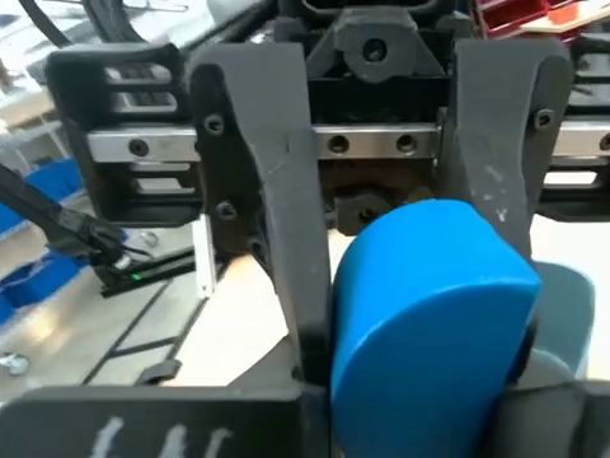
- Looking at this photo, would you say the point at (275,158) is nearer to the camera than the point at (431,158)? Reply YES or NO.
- YES
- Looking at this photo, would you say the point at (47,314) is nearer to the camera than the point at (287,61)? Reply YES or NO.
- NO
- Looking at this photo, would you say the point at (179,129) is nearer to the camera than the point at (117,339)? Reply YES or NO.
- YES
